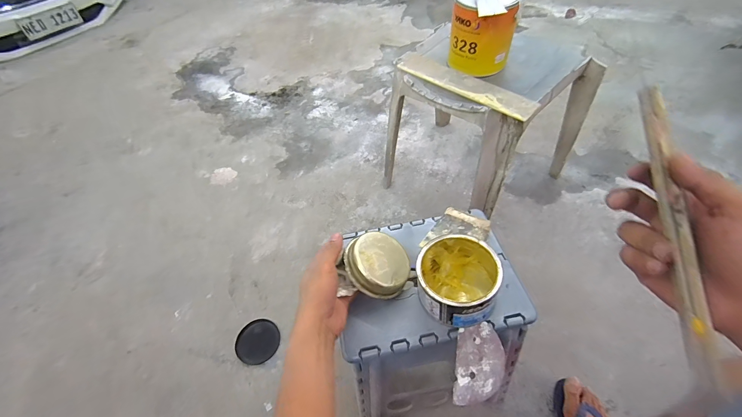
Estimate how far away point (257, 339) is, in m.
0.864
